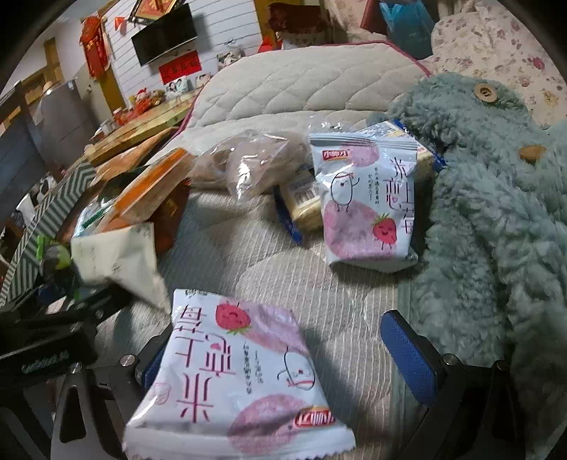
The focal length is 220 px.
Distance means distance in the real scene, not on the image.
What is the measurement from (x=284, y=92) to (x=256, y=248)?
0.329m

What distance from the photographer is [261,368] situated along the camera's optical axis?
6.6 cm

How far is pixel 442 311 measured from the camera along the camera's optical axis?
82 millimetres

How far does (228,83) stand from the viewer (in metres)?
0.338

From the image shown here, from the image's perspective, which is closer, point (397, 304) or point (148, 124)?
point (397, 304)

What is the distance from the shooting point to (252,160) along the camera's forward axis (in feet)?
0.394

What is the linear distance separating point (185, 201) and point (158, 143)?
28.0cm

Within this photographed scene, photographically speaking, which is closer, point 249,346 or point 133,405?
point 133,405

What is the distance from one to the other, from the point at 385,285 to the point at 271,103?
35.7cm

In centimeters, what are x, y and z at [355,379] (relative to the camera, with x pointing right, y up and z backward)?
(3.4, -6.1, -8.7)

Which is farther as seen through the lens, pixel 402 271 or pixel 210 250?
pixel 210 250

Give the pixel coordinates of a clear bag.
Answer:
(255, 166)

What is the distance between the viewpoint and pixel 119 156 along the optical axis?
309mm

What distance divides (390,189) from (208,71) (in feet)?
7.189

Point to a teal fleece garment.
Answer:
(496, 212)

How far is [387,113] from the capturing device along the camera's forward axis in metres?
0.182

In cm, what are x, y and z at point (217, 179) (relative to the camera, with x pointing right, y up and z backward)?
(-5.1, 5.4, -15.5)

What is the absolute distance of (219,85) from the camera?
1.135ft

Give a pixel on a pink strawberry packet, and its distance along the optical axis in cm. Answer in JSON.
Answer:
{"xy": [241, 382], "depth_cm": 5.8}

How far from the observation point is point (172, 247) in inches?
5.77
